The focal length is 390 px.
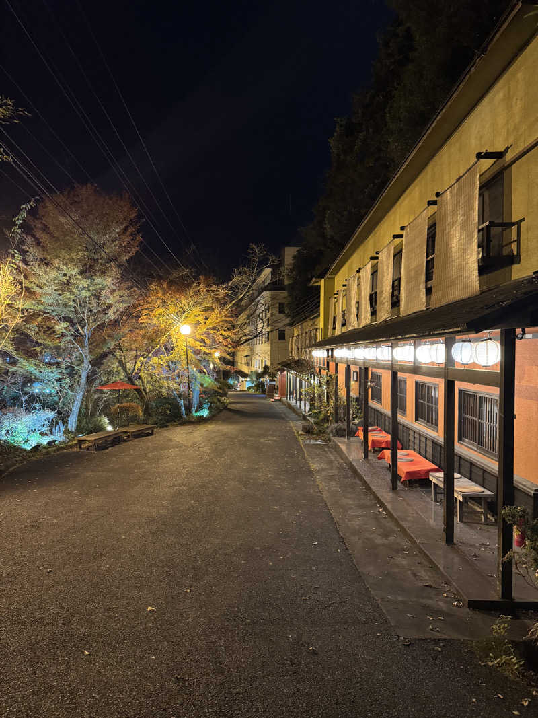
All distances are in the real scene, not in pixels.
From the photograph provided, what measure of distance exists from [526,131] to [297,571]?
741cm

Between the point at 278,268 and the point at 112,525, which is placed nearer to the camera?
the point at 112,525

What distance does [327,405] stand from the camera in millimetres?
18156

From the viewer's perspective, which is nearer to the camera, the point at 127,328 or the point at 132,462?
the point at 132,462

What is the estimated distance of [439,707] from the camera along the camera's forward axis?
323 cm

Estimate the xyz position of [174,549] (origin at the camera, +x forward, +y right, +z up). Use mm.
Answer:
(6227, -1517, -3056)

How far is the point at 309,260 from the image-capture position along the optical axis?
39.2 meters

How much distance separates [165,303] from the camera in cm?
2244

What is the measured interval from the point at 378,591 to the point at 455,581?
96 centimetres

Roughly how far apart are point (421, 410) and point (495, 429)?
400 cm

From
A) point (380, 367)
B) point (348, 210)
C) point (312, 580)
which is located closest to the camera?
point (312, 580)

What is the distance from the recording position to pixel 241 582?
523 cm

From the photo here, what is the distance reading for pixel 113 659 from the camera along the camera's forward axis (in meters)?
3.79

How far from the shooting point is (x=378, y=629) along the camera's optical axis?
427 cm

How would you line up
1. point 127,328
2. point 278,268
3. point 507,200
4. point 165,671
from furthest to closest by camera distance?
point 278,268
point 127,328
point 507,200
point 165,671

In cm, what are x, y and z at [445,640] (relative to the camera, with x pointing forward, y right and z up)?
(405, 184, -294)

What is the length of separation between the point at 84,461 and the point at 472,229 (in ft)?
39.7

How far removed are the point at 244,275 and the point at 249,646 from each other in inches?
976

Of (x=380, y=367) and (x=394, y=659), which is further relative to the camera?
(x=380, y=367)

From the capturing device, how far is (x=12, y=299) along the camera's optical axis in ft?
53.3

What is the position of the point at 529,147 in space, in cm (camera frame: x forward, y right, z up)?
(564, 379, 308)

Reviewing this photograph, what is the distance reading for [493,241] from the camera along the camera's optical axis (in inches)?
260

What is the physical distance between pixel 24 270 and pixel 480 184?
745 inches
